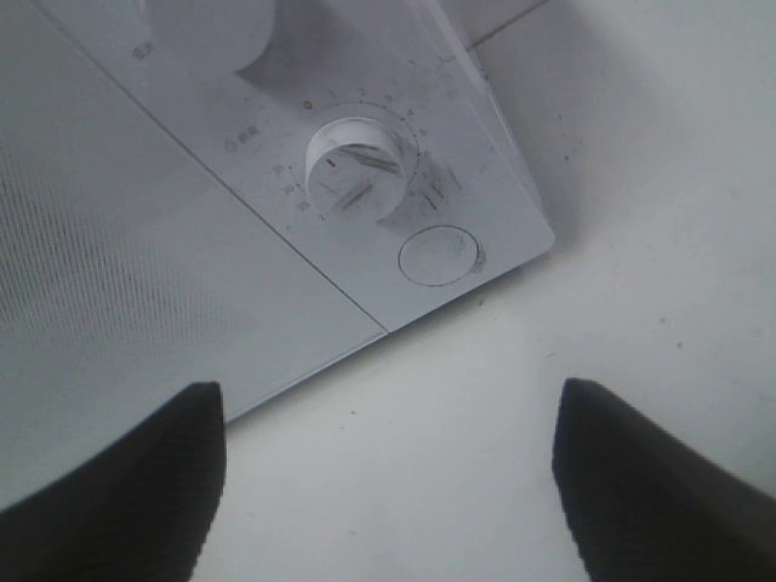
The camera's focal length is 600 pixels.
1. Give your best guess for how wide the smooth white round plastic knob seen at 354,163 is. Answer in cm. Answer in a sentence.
A gripper closing on the smooth white round plastic knob seen at 354,163 needs an opening of about 3.4cm.
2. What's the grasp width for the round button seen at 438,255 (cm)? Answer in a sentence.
The breadth of the round button seen at 438,255 is about 3.5cm.
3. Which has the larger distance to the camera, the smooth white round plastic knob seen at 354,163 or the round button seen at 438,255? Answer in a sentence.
Checking the smooth white round plastic knob seen at 354,163 against the round button seen at 438,255, the farther from the camera turns out to be the round button.
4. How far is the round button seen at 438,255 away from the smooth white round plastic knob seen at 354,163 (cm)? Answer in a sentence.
Going straight from the round button seen at 438,255 to the smooth white round plastic knob seen at 354,163 covers 7.1cm.
